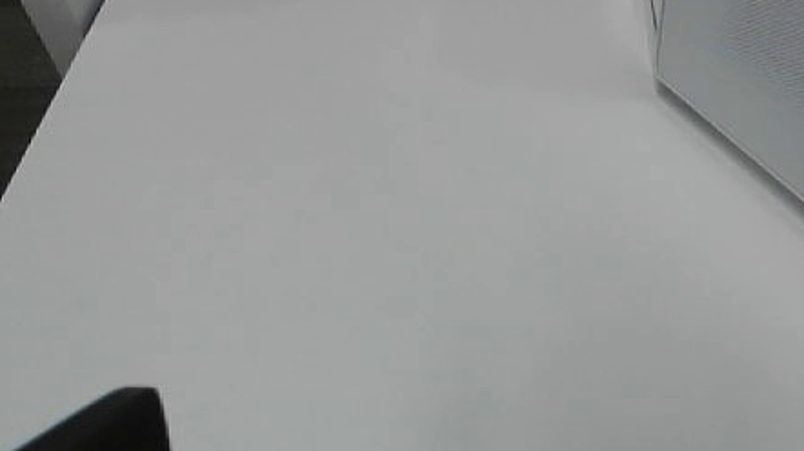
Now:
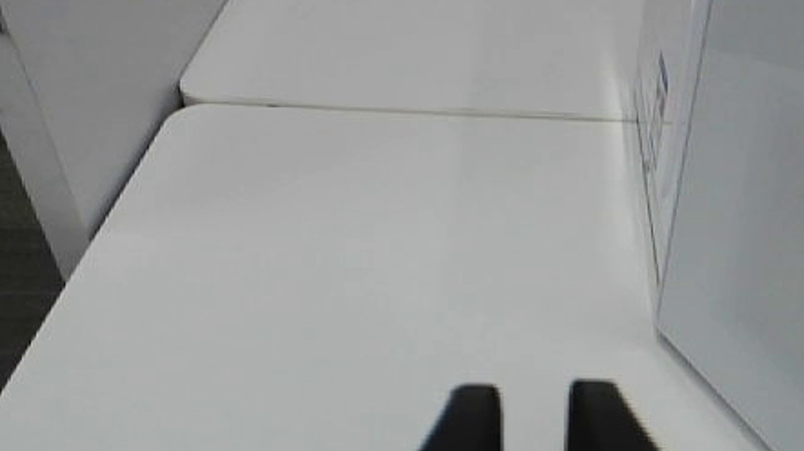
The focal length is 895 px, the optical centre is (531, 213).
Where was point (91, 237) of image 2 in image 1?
[84, 33]
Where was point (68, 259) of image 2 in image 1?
[63, 56]
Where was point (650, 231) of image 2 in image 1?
out of view
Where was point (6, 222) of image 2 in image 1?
[11, 81]
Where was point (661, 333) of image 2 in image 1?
[661, 83]
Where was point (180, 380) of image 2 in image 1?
[189, 155]
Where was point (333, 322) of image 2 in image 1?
[334, 96]
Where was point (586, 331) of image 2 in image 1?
[587, 90]
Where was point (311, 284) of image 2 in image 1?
[309, 63]
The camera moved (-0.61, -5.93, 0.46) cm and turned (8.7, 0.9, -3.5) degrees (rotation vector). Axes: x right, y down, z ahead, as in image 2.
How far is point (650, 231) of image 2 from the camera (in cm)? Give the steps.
In image 1: out of view, so can't triangulate
Depth ≈ 59.7 cm
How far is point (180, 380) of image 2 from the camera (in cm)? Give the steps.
In image 1: (189, 155)
Lens distortion: small
Corrected for the turn = (189, 155) rotated by (-8.7, -0.9, 3.5) degrees = (173, 270)
Shift in y = 270 − 380 = -110 px
Pixels from centre = 270 − 213 = 57 px
Depth = (focal length × move down − pixels from centre × move ahead) / shift = (895 × (-5.93) − 57 × 0.46) / (-110) = (-5307.35 − 26.22) / (-110) = -5333.57 / (-110) = 48.5 cm
